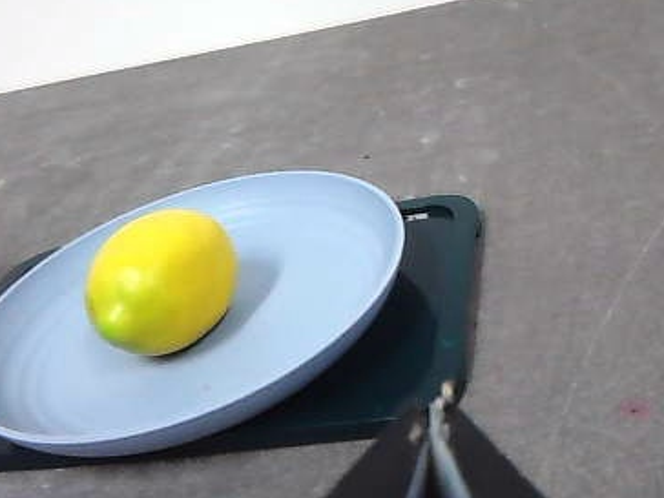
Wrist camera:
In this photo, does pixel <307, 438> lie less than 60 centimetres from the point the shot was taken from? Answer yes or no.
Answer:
Yes.
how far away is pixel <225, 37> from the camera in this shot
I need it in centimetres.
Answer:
79.1
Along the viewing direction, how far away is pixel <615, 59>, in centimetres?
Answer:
52.7
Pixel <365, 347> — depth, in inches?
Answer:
13.3
